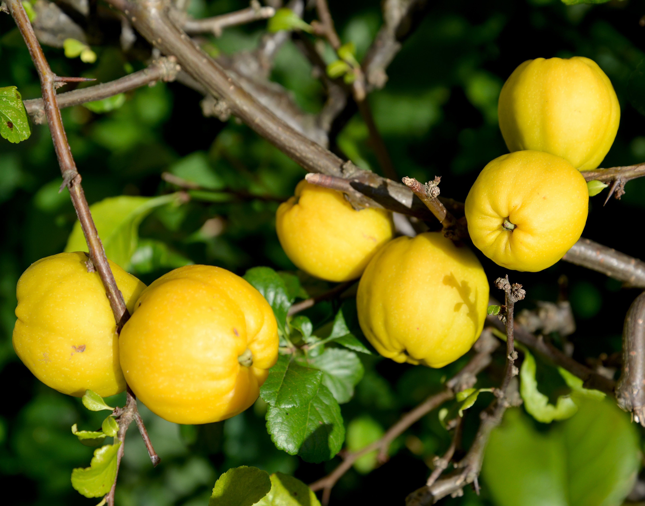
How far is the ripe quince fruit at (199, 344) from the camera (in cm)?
44.5
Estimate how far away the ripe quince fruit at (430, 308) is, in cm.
46.3
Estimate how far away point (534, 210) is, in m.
0.441
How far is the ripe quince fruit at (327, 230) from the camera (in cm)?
48.3
